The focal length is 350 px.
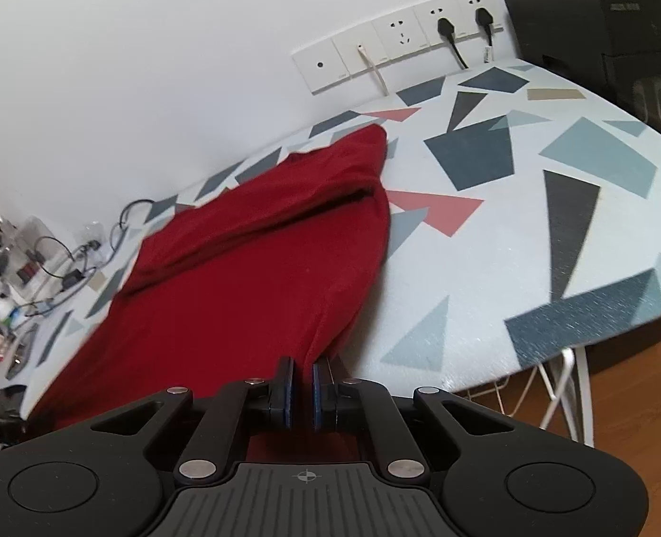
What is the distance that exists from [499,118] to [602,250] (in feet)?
0.865

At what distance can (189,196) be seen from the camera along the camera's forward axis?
76.0 cm

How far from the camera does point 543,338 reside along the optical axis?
180 millimetres

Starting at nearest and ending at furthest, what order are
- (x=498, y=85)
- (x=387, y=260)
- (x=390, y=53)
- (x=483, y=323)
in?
(x=483, y=323)
(x=387, y=260)
(x=498, y=85)
(x=390, y=53)

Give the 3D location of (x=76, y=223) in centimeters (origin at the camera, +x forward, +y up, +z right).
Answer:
(79.6, 13.2, -69.7)

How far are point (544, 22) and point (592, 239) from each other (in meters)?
0.449

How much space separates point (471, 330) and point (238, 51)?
0.661m

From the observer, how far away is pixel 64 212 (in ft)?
2.536

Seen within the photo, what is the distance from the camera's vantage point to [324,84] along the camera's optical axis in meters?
0.643

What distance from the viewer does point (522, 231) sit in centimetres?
24.6

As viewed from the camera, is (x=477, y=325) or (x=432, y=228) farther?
(x=432, y=228)

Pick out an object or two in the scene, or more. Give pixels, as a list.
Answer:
- black printer (613,31)

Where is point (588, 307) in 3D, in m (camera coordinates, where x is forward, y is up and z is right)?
(0.176, -0.022, 0.160)

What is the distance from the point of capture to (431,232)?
0.967ft

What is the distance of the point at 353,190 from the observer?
1.104 ft

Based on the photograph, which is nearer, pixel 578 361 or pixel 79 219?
pixel 578 361

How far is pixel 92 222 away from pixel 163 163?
0.292m

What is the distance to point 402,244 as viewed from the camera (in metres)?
0.299
